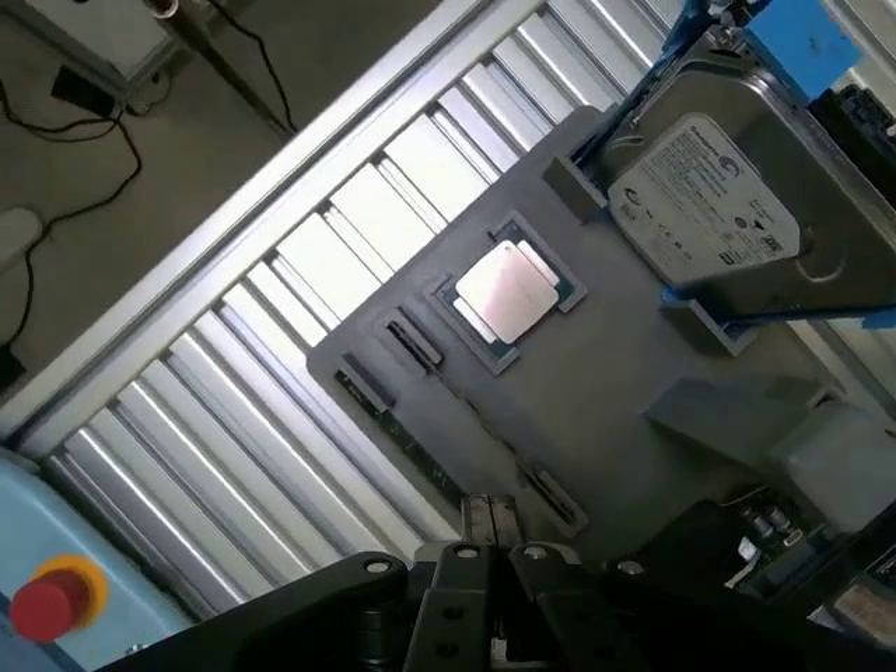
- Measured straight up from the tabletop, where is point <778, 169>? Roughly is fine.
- 14 cm
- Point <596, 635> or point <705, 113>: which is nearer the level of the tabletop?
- point <705, 113>
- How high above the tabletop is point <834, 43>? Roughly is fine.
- 16 cm
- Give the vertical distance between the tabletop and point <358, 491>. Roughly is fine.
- 0 cm
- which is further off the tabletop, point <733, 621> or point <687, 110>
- point <733, 621>
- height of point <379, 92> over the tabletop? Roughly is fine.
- 0 cm
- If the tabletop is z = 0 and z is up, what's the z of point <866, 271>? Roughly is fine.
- 14 cm
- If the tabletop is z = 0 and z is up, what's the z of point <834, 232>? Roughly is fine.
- 14 cm
